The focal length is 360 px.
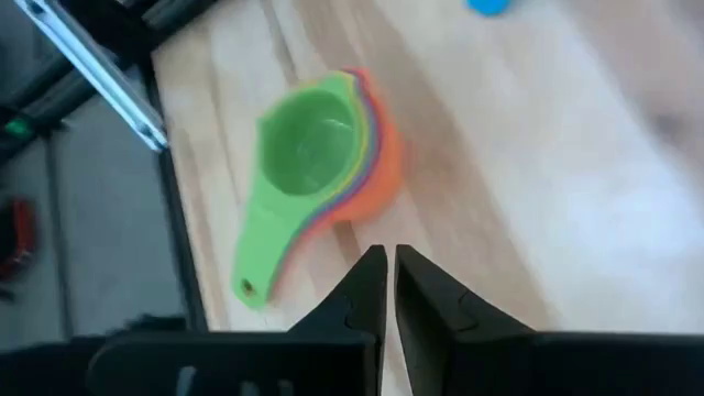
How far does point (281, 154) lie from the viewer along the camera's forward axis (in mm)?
218

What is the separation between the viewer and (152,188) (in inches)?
12.94

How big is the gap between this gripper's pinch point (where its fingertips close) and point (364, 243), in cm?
12.9

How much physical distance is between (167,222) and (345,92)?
8.50 inches

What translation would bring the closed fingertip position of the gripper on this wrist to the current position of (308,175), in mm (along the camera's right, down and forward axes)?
(-40, -34, 105)

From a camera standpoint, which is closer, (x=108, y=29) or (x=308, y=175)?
(x=308, y=175)

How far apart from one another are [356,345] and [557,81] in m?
0.23

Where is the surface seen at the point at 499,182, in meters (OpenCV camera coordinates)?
(0.086, -0.011, 0.212)

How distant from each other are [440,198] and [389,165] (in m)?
0.04

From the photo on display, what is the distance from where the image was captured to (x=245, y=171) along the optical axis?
11.38 inches

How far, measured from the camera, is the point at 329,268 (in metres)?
0.24

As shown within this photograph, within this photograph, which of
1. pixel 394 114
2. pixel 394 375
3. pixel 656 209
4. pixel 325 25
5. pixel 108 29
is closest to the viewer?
pixel 656 209

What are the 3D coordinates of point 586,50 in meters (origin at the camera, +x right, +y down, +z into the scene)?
(0.136, -0.089, 0.207)

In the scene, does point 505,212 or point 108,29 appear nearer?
point 505,212

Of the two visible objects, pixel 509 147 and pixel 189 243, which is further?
pixel 189 243

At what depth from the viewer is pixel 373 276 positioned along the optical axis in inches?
3.20

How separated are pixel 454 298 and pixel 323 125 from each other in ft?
0.54

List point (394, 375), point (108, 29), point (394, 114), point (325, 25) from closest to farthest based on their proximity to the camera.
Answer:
point (394, 375), point (394, 114), point (325, 25), point (108, 29)

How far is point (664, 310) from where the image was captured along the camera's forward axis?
171mm

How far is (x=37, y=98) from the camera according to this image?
1.333 ft

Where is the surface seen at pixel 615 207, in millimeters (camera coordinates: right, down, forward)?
(138, 3, 187)

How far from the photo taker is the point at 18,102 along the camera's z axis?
40.8 cm

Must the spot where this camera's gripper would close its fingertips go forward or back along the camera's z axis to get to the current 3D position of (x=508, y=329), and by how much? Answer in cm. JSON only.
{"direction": "back", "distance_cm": 5.1}

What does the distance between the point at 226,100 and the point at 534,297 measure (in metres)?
0.28

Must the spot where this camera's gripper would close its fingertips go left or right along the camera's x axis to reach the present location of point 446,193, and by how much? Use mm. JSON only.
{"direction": "right", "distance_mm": 45}

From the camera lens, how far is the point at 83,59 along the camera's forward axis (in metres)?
0.30

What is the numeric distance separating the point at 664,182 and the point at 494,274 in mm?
98
